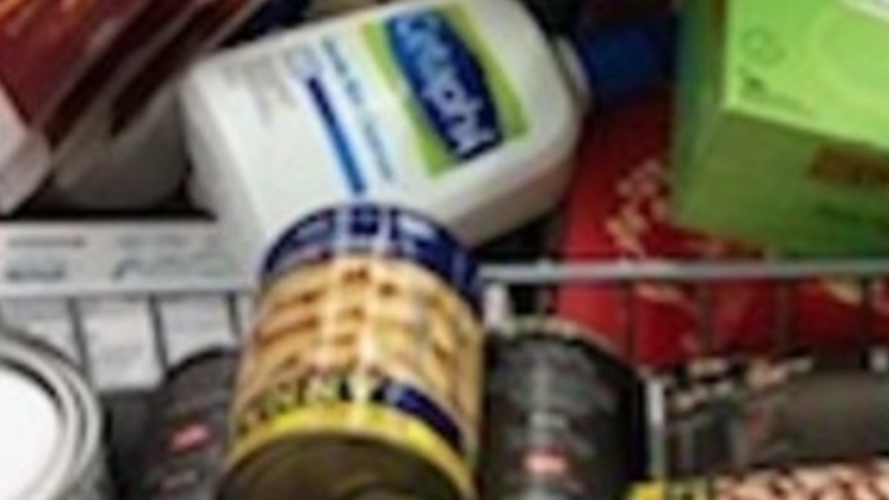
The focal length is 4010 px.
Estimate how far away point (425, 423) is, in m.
1.106
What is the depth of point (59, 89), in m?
1.291
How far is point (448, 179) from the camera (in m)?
1.283
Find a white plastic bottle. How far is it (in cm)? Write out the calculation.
Position in the image: (403, 114)
Edge pixels: (192, 152), (666, 69)
Span in pixels = √((666 - 192)² + (152 - 69)²) = 481 px
Real span ≈ 15.5 cm
Depth = focal length × real span / span in pixels = 4010 × 15.5 / 481 = 129.2 cm
